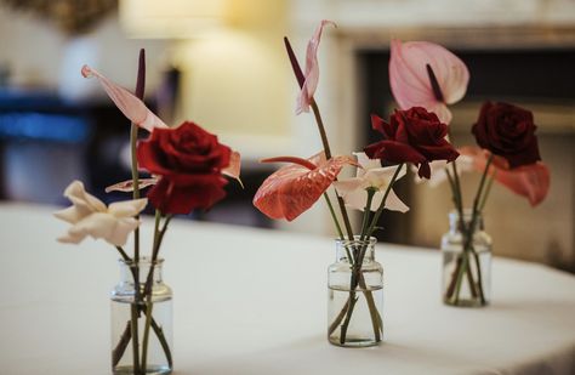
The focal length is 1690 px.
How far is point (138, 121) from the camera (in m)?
1.515
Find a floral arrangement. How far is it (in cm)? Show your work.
Position in the image: (353, 191)
Edge pixels: (334, 23), (341, 344)
Apparent size = √((341 - 334)² + (344 - 23)²) = 321 px
Physical size ≈ 29.5 cm
Depth = focal length × physical size / apparent size = 1690 × 29.5 / 321 = 155.3 cm
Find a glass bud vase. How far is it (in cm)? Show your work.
Position in the image: (141, 319)
Edge pixels: (142, 257), (142, 374)
Apparent size = 374 - 257 = 117 px
Physical size ≈ 10.3 cm
Depth = focal length × physical size / apparent size = 1690 × 10.3 / 117 = 148.8 cm
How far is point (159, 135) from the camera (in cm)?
140.6
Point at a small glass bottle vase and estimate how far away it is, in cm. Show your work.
Position in the image: (354, 295)
Edge pixels: (354, 346), (356, 237)
Apparent size = √((356 - 354)² + (346 - 237)²) = 109 px
Physical size ≈ 10.4 cm
Depth = focal length × physical size / apparent size = 1690 × 10.4 / 109 = 161.2 cm
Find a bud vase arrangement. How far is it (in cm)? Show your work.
Position in the image: (169, 193)
Edge pixels: (130, 373), (142, 50)
Apparent size = √((142 - 130)² + (373 - 50)²) = 323 px
Physical size ≈ 27.5 cm
Depth = focal length × physical size / apparent size = 1690 × 27.5 / 323 = 143.9 cm
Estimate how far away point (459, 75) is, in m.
1.772
